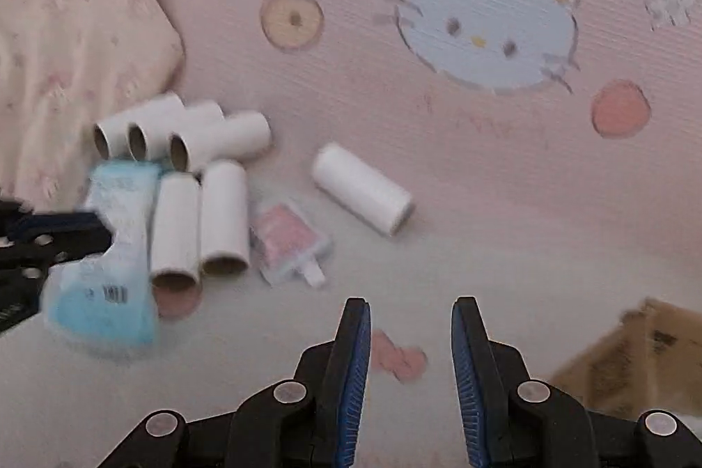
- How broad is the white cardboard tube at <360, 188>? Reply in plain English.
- Probably around 0.046 meters.
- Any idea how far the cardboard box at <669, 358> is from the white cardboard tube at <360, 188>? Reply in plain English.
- Just about 0.295 meters.
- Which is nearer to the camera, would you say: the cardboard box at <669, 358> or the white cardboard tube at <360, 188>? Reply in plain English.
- the cardboard box
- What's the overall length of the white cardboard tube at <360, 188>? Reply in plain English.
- 0.105 meters.
